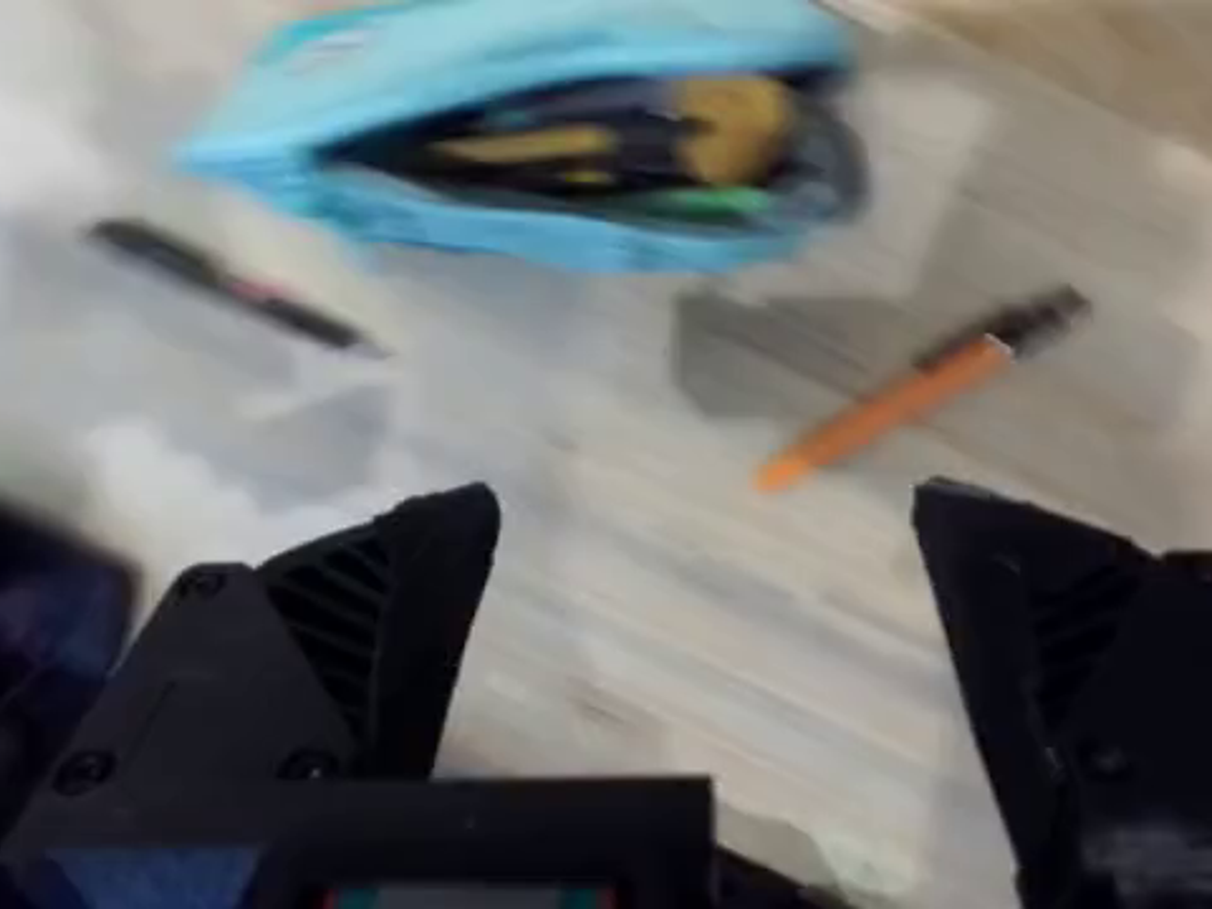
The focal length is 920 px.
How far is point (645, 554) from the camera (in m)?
0.421
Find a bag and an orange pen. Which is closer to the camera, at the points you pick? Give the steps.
Bag: at (380, 66), depth ≈ 29.0 cm
Orange pen: at (1008, 337), depth ≈ 35.0 cm
Depths: 29.0 < 35.0
Answer: bag
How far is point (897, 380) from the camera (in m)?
0.371
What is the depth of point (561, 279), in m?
0.383
